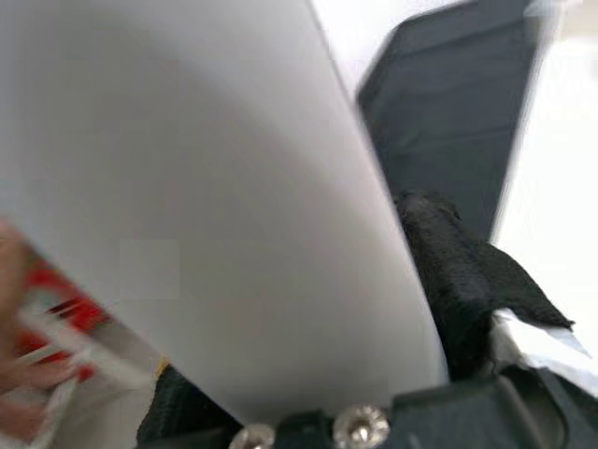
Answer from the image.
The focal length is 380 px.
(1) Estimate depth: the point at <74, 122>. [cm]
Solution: Around 5.1 centimeters
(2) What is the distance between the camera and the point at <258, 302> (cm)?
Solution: Around 6.6 centimeters
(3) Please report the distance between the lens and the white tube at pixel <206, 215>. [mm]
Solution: Around 58 millimeters
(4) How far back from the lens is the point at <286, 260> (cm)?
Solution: Around 6.3 centimeters
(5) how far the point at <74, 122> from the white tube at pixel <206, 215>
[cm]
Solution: Around 2.2 centimeters
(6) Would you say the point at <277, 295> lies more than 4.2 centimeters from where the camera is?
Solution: Yes
